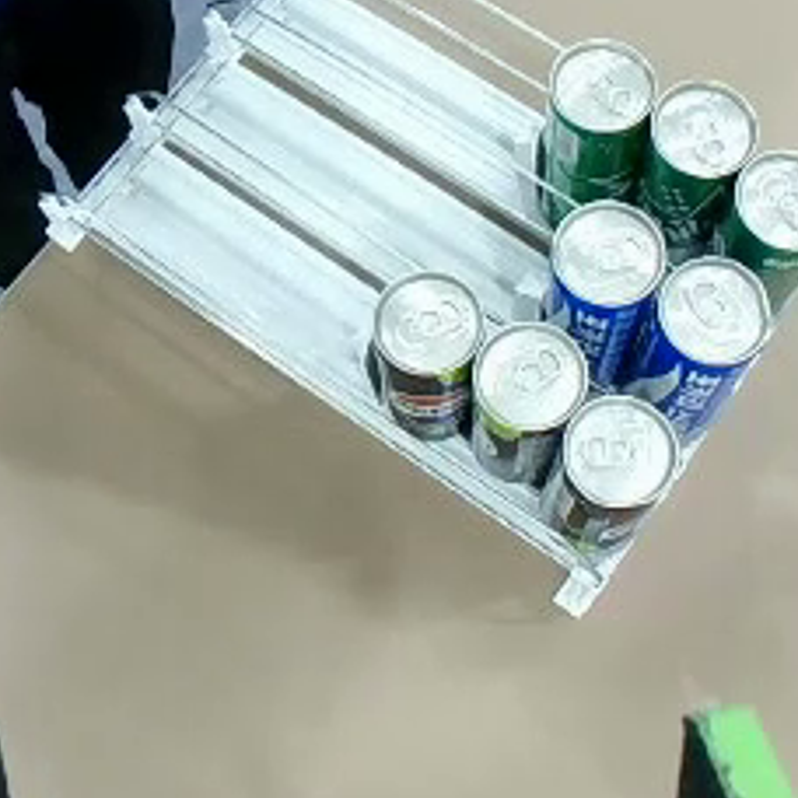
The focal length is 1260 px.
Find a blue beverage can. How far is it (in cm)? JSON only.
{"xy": [705, 330], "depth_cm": 54.1}
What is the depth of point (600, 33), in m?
0.755
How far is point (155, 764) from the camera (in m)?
0.636
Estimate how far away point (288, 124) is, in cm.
74.5
